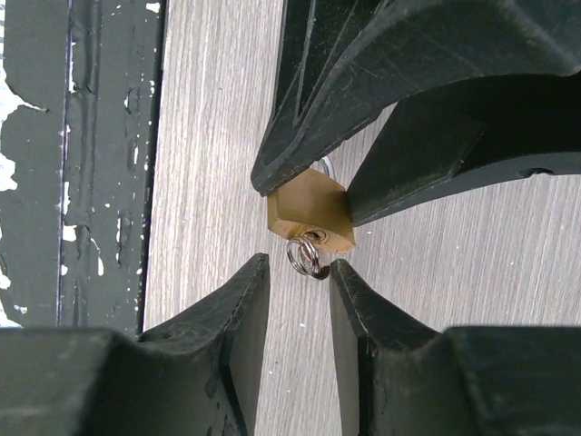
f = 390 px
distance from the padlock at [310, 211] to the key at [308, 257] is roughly 1.9 cm
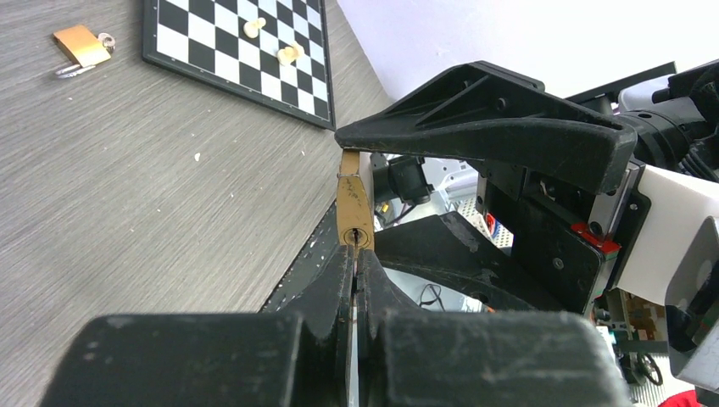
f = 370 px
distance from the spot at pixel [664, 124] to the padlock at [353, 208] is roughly 15.8 cm
